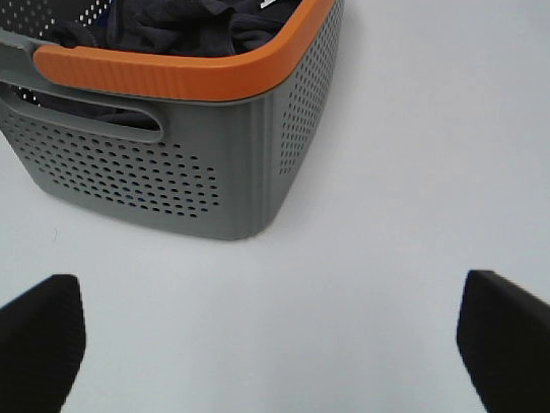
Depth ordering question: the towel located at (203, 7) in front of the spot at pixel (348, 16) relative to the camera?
yes

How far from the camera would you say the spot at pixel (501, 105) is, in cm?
around 53.6 centimetres

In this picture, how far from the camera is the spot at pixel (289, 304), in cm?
around 39.7 centimetres

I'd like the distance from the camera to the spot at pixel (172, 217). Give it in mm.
around 413 millimetres

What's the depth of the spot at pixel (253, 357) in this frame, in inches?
around 14.7 inches

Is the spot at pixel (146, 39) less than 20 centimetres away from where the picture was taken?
no

